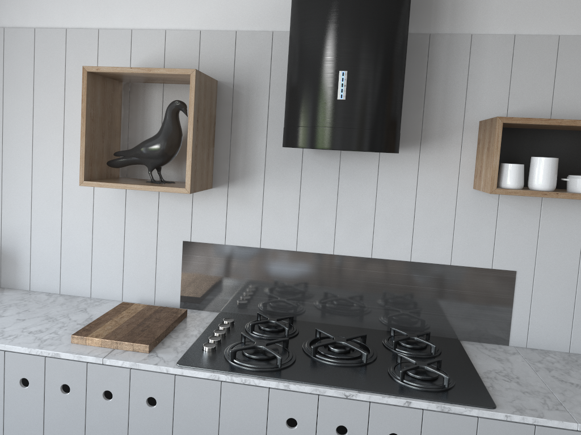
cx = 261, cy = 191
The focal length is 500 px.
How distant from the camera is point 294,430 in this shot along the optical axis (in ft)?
5.07

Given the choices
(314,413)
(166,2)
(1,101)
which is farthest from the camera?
(1,101)

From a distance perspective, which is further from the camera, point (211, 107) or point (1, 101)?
point (1, 101)

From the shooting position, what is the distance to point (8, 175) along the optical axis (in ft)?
7.54

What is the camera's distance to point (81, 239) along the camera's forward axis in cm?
225

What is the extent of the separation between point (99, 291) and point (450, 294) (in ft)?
4.93

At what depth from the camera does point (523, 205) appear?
6.26 feet

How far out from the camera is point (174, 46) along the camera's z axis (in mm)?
2112

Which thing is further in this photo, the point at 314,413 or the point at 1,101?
the point at 1,101

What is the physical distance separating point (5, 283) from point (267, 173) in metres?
1.35

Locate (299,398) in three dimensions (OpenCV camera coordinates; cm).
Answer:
(12, 64, 153)

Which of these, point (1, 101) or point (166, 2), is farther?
point (1, 101)

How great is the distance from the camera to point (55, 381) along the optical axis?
5.53 feet

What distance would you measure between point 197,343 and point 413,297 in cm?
87

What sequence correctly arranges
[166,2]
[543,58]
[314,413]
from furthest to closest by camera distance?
[166,2] → [543,58] → [314,413]

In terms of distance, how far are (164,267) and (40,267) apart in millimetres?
600

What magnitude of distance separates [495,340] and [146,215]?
1514mm

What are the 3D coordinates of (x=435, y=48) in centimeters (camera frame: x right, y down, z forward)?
(67, -55, 193)

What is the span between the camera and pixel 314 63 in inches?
64.1

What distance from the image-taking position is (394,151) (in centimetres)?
169

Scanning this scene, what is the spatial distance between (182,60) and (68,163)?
694 mm

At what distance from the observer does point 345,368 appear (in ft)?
5.44

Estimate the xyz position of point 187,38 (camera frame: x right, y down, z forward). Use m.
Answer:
(-0.31, -0.64, 2.10)
